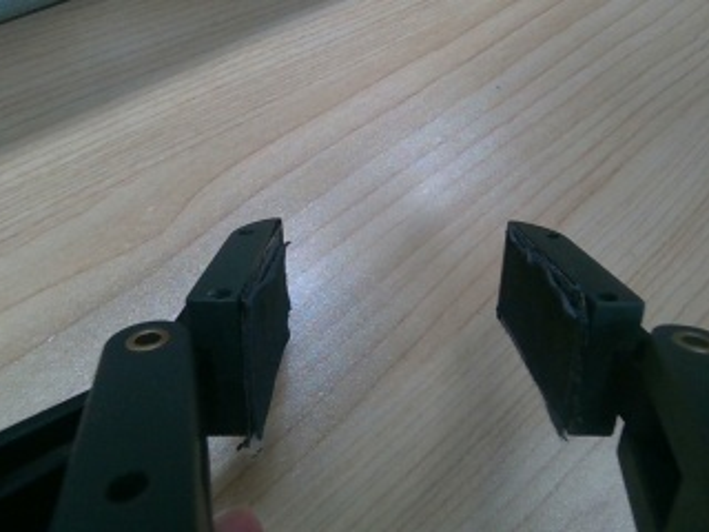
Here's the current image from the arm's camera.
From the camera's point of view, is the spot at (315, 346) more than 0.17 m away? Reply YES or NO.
NO
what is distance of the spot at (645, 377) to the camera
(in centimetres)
It's about 6.9 cm away.
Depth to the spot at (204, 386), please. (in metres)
About 0.077 m.
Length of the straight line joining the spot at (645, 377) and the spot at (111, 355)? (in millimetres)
My estimate is 77 mm.
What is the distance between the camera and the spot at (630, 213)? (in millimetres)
154 mm.
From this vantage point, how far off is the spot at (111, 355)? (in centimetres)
It's about 6.9 cm away.
